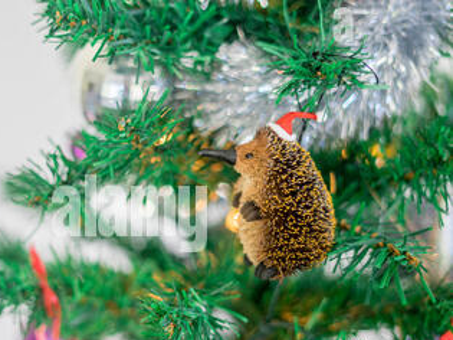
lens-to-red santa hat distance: 465 mm.
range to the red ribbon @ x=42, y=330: 597 mm.
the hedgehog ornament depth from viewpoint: 453 mm.
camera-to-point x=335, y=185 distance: 553 mm.
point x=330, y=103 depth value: 490 mm.
